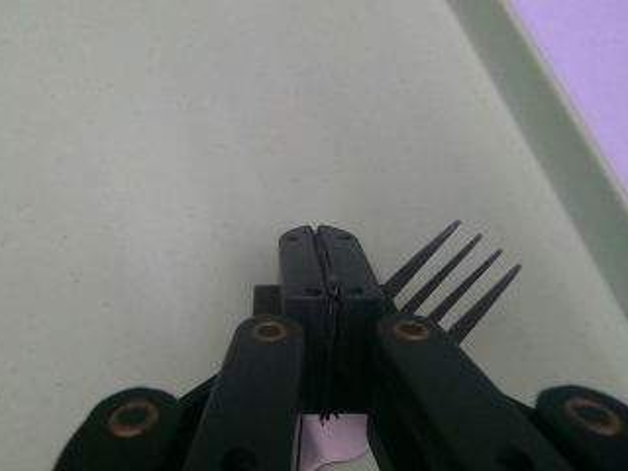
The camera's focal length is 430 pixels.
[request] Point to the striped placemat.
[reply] Striped placemat not visible.
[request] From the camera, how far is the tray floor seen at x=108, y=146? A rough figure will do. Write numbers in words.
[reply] Twelve centimetres.
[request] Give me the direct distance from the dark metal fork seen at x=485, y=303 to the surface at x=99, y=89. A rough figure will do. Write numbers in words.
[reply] Thirteen centimetres.
